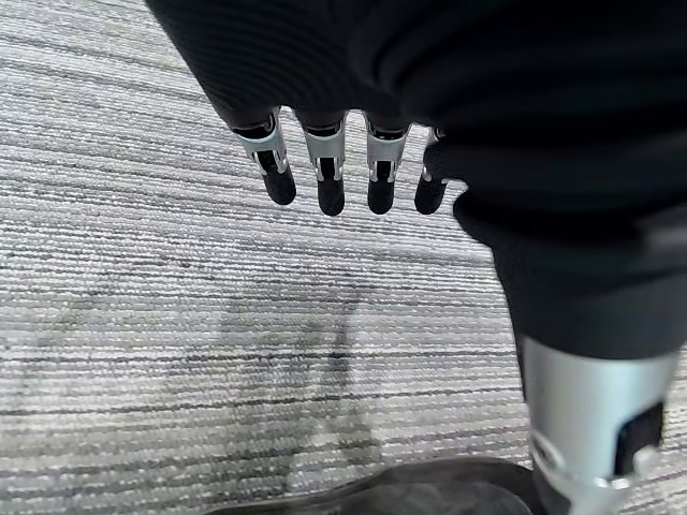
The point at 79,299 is 0.0 centimeters above the floor.
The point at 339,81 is 16.8 centimeters above the floor.
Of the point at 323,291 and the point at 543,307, the point at 323,291 is lower.
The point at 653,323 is 17.3 centimeters above the floor.
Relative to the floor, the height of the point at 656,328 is 17.2 centimeters.
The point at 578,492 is 13.8 centimeters above the floor.
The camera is 20.8 centimeters above the floor.
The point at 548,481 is 13.3 centimeters above the floor.
